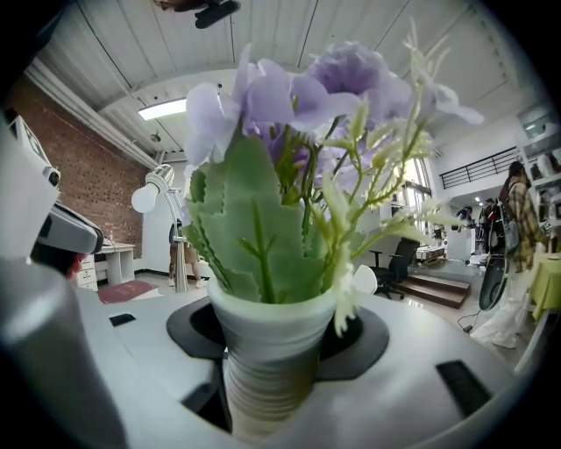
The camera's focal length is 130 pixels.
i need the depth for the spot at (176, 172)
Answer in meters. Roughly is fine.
around 2.54 m
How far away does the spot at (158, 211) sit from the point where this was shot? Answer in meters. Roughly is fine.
around 2.41 m
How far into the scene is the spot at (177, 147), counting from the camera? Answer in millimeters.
around 2316 mm
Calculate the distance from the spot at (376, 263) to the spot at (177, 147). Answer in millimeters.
around 4680 mm
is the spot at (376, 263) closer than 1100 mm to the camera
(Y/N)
N
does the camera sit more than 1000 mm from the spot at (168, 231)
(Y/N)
Y
